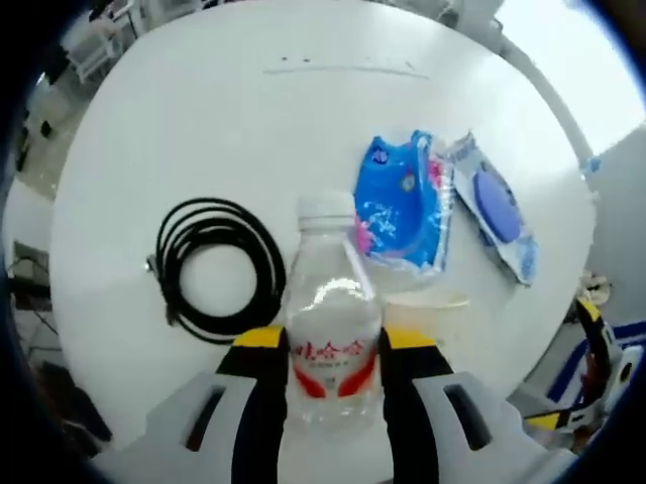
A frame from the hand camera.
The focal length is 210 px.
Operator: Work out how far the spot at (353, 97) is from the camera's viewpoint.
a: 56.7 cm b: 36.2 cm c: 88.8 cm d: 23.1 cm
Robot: d
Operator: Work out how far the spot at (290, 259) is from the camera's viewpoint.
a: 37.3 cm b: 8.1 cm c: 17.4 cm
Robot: c
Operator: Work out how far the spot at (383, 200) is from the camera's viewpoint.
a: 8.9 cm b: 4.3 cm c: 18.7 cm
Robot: c
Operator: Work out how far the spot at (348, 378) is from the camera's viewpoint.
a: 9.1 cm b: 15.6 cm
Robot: a
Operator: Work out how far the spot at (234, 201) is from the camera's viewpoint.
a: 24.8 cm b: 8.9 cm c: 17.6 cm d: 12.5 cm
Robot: c
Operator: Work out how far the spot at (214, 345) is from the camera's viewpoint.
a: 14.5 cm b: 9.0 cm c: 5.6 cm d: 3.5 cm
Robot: a
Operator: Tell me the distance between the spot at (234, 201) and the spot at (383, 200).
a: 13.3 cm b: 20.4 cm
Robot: a
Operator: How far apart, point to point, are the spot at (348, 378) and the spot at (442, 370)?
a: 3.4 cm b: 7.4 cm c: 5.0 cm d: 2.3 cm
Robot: c
